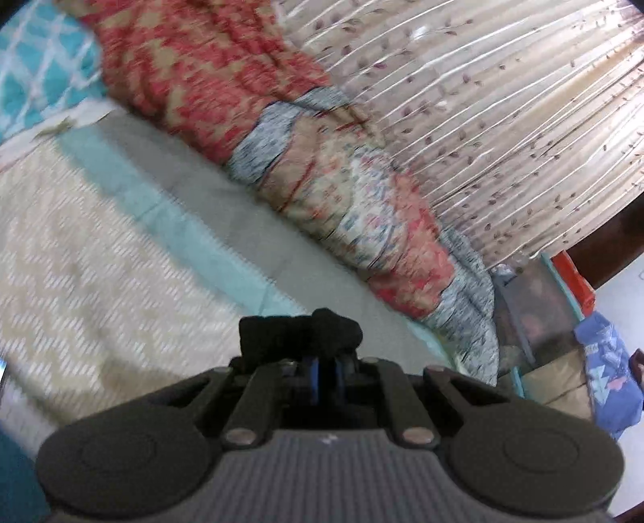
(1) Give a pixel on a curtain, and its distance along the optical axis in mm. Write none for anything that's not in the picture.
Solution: column 503, row 101, 933 millimetres
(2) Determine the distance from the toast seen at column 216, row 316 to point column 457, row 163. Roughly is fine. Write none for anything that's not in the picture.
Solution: none
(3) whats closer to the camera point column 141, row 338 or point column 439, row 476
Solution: Point column 439, row 476.
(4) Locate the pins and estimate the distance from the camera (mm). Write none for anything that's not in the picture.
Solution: none
